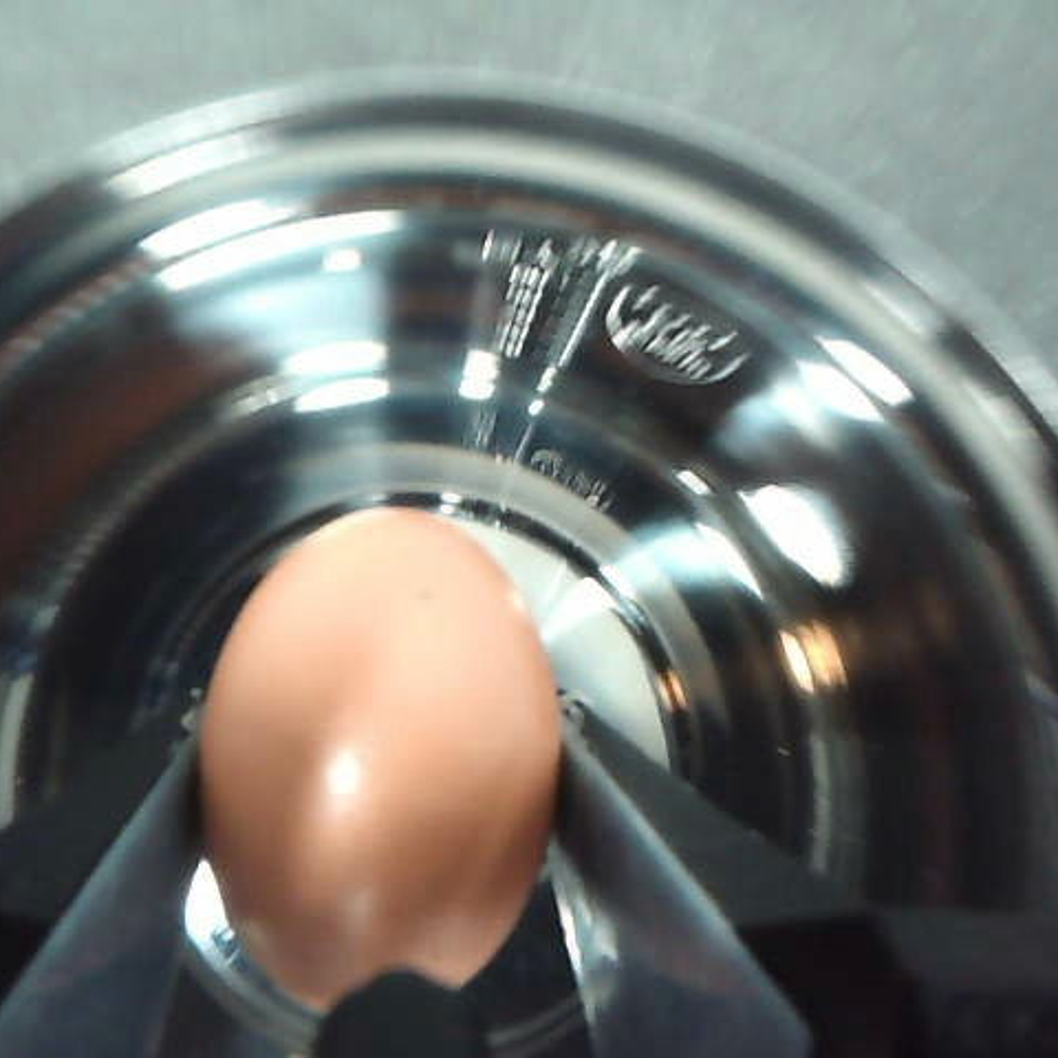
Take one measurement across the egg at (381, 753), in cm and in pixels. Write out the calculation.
Actual size ≈ 4.0 cm
Endpoints: (199, 775), (558, 733)
Size in pixels = sqrt((558 - 199)^2 + (775 - 733)^2) = 361 px
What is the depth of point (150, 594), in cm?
25.3
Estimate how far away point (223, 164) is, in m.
0.173
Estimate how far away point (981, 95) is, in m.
0.341
